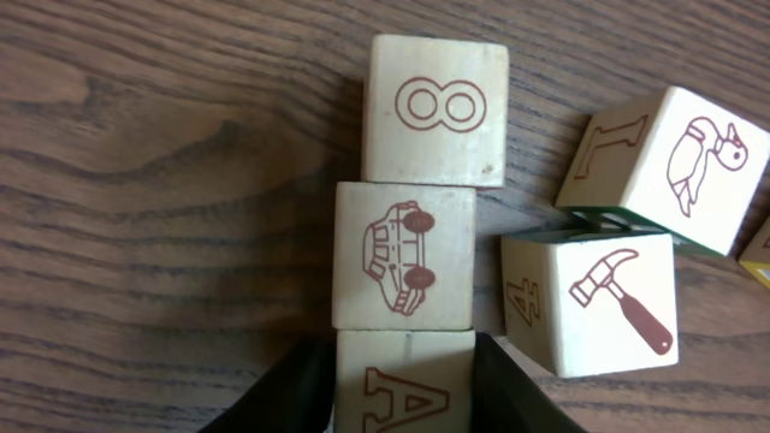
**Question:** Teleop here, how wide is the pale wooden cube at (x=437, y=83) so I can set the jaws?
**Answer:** 1.2 inches.

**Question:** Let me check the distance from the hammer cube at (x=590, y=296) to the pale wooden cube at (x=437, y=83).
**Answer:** 2.3 inches.

